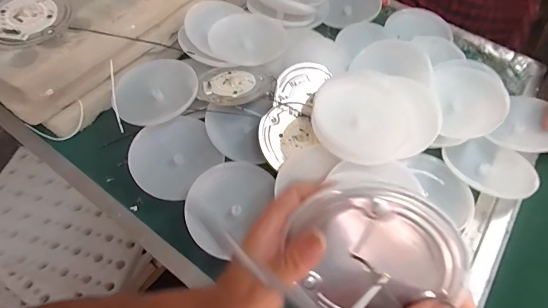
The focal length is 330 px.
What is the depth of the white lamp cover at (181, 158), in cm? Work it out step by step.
Edges: (138, 186), (204, 122)
Physical size ~ 11.4 cm
Size in the image = sqrt((204 - 138)**2 + (186 - 122)**2) = 92 px
Depth = focal length * physical size / size in the image = 330 * 11.4 / 92 = 40.9 cm
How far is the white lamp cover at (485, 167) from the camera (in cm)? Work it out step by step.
Edges: (442, 148), (538, 188)
Physical size ~ 13.5 cm
Size in the image = sqrt((538 - 442)**2 + (188 - 148)**2) = 104 px
Depth = focal length * physical size / size in the image = 330 * 13.5 / 104 = 42.8 cm
